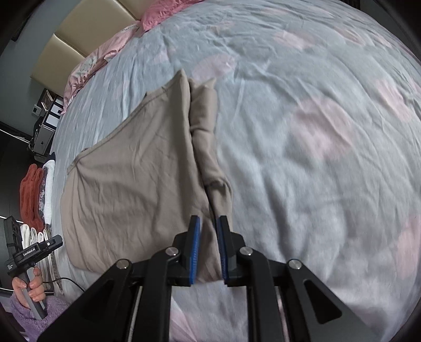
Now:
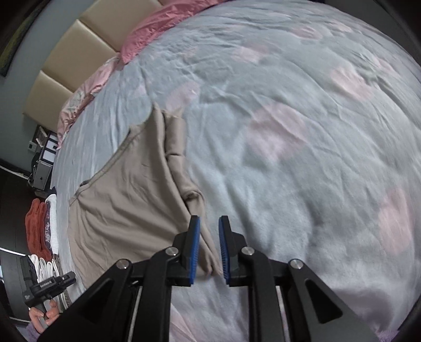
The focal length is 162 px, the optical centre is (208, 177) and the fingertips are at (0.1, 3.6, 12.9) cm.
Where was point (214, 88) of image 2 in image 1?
[253, 65]
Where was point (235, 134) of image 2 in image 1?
[279, 120]
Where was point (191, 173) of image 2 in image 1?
[220, 155]
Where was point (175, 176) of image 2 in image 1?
[200, 156]
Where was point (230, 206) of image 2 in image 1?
[265, 202]
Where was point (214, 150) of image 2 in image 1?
[252, 133]
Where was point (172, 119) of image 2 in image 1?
[203, 89]
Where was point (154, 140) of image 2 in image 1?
[178, 110]
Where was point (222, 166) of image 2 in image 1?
[261, 154]
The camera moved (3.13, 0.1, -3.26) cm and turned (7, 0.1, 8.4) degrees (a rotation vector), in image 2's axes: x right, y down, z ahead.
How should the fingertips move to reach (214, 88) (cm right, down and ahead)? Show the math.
Match in image 1: (253, 65)
Lens distortion: too large to triangulate
Depth by eye ≈ 23.2 cm
Right of the camera ≈ 1.0 cm
Down from the camera ≈ -14.3 cm
From the fingertips = (right, down, depth) - fingertips = (1.0, -14.3, 23.2) - (0.1, 3.6, 12.9) = (0.9, -17.9, 10.3) cm
Between the fingers? no
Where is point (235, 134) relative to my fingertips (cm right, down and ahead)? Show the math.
Match in image 1: (279, 120)
Lens distortion: too large to triangulate
Depth by eye ≈ 18.6 cm
Right of the camera ≈ 3.3 cm
Down from the camera ≈ -5.1 cm
From the fingertips = (right, down, depth) - fingertips = (3.3, -5.1, 18.6) - (0.1, 3.6, 12.9) = (3.2, -8.7, 5.7) cm
Between the fingers? no
